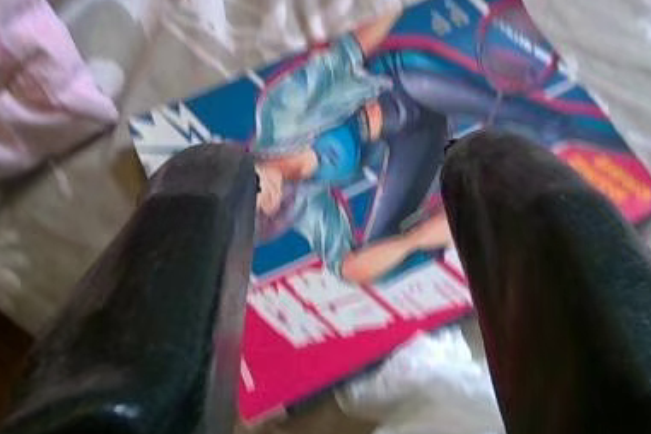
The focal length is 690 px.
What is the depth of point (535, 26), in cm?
35.4
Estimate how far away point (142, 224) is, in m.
0.070
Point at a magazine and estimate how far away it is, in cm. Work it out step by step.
Pixel: (346, 123)
Opposite edges: (343, 36), (457, 316)
Size in pixels = √((457 − 343)² + (316 − 36)²) = 302 px
Actual size ≈ 14.8 cm
Distance from the camera = focal length × actual size ÷ size in pixels = 690 × 14.8 ÷ 302 = 33.8 cm
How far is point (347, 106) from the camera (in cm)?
33.5
